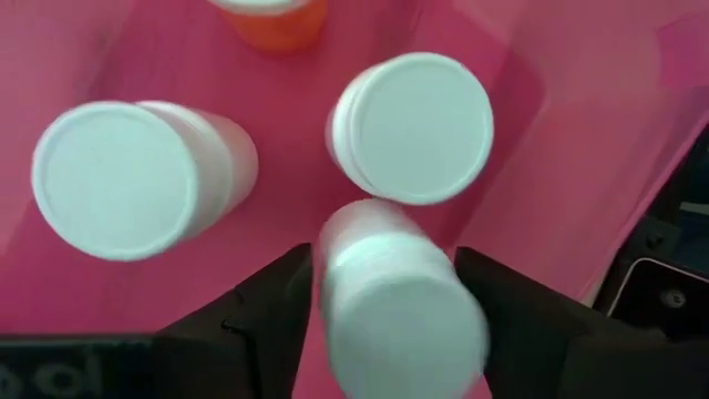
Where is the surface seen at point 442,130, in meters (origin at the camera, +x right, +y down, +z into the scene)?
(0.020, -0.017, 0.086)

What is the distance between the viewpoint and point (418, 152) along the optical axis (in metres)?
0.086

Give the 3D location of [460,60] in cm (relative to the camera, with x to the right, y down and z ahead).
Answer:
(4.5, -6.2, 15.5)

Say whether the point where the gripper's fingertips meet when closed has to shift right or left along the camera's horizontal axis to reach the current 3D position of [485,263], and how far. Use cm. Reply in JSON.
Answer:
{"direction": "right", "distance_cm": 2.3}

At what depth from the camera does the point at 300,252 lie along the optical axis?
0.324ft

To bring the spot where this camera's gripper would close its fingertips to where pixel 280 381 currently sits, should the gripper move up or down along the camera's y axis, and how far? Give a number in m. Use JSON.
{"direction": "down", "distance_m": 0.019}

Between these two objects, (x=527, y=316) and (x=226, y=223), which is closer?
(x=527, y=316)

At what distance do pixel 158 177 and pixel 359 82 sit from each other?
54 mm

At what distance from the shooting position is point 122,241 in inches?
3.17

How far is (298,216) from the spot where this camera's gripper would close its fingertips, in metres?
0.062

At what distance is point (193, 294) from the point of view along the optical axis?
158 millimetres

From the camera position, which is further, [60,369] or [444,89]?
[444,89]

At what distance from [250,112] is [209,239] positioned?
5.7 centimetres

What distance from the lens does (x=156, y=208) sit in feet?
0.264

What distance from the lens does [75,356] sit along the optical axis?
35 mm

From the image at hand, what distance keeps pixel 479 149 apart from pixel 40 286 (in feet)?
0.597

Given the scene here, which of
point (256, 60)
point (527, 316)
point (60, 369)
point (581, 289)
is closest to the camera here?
point (60, 369)

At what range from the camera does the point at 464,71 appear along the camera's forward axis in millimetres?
85

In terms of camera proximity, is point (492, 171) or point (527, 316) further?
point (492, 171)

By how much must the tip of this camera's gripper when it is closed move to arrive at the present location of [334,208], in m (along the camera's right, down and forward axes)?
(-0.020, -0.017, 0.050)

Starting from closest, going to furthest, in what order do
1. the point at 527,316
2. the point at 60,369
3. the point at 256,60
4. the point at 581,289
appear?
the point at 60,369, the point at 527,316, the point at 581,289, the point at 256,60

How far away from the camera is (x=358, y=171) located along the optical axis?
3.52 inches

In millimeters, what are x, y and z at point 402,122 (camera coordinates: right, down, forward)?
(11, -19, 85)

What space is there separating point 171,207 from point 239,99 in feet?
0.262

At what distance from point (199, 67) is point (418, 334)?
0.431ft

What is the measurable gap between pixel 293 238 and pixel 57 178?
0.093m

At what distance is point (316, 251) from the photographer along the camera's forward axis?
0.526 feet
